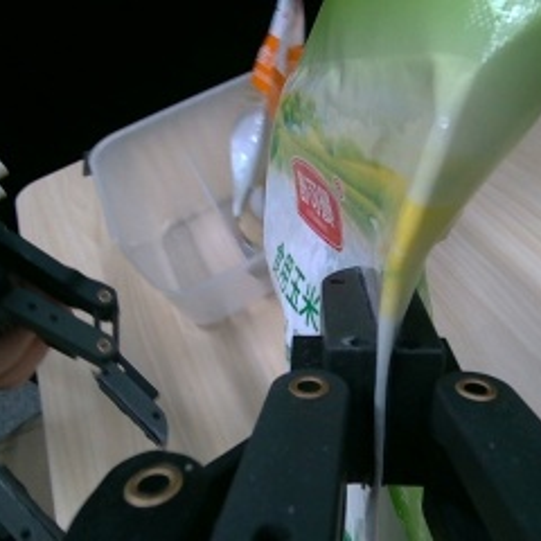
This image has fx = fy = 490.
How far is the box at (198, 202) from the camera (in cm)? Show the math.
Actual size ≈ 16.4 cm
Edges: (160, 112), (243, 307)
Size in pixels = √((243 - 160)² + (307 - 112)²) = 212 px
Distance = focal length × actual size / size in pixels = 490 × 16.4 / 212 = 37.9 cm
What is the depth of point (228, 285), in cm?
32.1
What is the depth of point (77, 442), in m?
0.313
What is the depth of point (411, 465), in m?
0.079
